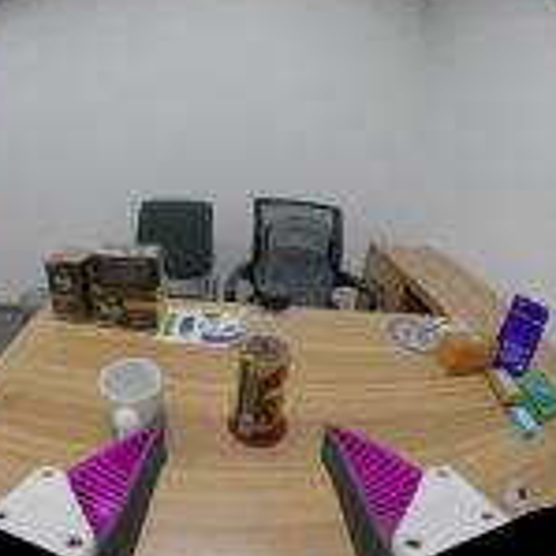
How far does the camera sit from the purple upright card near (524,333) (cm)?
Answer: ~63.0 centimeters
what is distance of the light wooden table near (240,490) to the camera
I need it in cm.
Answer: ~34.8 centimeters
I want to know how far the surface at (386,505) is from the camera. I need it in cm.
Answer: ~8.0 centimeters
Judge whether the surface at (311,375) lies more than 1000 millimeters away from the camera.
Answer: no
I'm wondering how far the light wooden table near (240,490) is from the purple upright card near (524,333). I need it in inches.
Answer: ~29.2 inches
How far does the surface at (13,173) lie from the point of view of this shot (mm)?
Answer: ~1486 millimeters
